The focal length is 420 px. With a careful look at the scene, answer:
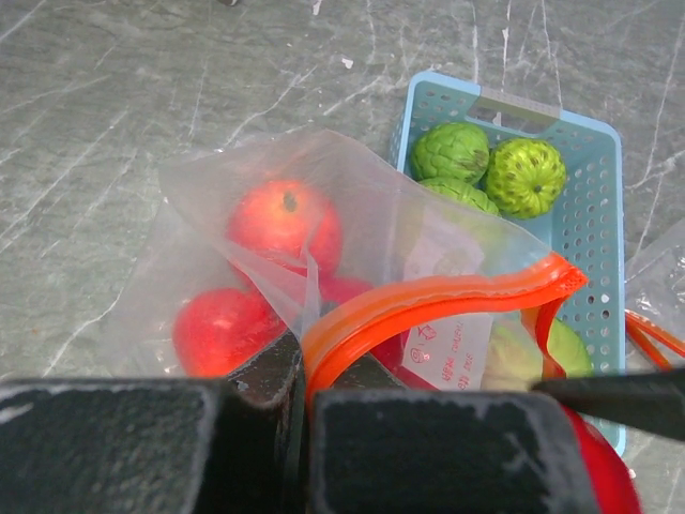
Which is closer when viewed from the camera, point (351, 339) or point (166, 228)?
point (351, 339)

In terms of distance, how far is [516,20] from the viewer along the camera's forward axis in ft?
1.653

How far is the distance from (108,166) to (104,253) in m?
0.079

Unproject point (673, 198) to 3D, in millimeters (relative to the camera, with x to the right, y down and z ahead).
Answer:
(396, -73, 493)

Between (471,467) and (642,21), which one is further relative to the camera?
(642,21)

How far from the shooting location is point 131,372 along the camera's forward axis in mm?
336

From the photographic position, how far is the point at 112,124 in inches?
14.81

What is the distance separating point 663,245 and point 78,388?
0.573 meters

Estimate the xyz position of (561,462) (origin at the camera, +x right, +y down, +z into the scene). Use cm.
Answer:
(1.7, 1.6, 3.2)

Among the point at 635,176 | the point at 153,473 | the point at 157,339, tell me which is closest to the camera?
the point at 153,473

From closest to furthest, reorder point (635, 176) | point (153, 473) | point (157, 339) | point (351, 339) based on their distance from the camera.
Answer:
point (153, 473)
point (351, 339)
point (157, 339)
point (635, 176)

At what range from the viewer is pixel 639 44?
539 mm

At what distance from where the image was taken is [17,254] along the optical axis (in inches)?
13.28

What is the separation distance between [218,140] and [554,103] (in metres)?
0.385

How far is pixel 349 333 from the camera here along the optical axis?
0.108 m

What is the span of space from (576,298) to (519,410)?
16.29 inches

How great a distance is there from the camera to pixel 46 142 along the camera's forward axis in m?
0.361

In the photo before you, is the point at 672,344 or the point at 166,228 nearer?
the point at 166,228

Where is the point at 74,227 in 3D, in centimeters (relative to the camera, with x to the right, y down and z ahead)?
(-22.6, -2.7, 35.1)

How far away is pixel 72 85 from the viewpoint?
0.376 metres

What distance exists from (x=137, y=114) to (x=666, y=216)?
584 millimetres

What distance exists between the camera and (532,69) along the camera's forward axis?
493 millimetres

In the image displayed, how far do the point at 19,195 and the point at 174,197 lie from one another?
0.125 m
